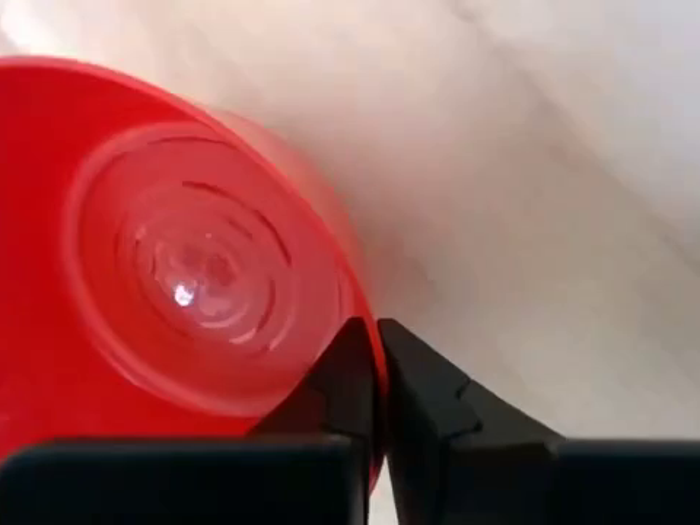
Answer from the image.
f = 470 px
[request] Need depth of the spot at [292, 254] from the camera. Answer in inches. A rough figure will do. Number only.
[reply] 5
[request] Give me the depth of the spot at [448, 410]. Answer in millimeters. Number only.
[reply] 66
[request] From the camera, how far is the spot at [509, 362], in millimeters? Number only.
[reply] 124
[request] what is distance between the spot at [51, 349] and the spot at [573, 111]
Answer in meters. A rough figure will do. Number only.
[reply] 0.15
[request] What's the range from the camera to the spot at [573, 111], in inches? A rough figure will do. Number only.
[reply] 4
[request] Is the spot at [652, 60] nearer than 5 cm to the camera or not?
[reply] No
